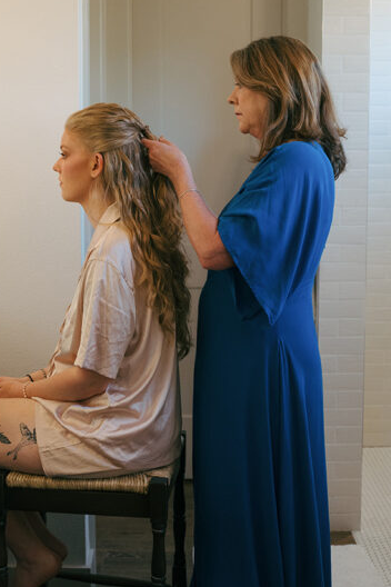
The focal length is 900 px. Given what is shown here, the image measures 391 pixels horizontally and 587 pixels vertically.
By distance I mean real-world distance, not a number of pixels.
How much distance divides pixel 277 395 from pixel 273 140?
0.60m

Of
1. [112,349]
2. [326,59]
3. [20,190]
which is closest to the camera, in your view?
[112,349]

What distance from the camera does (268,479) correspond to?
2120mm

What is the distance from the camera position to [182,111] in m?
3.63

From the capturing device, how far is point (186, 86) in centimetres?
362

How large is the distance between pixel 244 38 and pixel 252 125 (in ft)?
5.24

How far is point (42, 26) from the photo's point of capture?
2438 millimetres

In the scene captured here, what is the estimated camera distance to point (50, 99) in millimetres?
2467

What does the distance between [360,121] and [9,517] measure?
1.82 meters

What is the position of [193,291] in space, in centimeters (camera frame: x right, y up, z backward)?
(-1, 1, -372)

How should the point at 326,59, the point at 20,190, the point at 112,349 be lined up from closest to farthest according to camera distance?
the point at 112,349, the point at 20,190, the point at 326,59

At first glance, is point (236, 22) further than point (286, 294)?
Yes

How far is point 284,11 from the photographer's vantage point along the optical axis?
11.6 feet

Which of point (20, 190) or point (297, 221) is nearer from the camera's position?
point (297, 221)

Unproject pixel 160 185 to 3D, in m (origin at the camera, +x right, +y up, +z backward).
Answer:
(-0.09, 0.26, -2.17)

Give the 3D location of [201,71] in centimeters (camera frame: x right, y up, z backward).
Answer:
(2, 90, -362)

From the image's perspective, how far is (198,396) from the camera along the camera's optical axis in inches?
85.8

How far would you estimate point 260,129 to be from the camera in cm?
214

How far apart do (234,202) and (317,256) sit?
23 cm

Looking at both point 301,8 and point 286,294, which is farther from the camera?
point 301,8

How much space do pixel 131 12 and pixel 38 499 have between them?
223 centimetres

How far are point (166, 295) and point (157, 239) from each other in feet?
0.44

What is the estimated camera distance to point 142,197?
211 cm
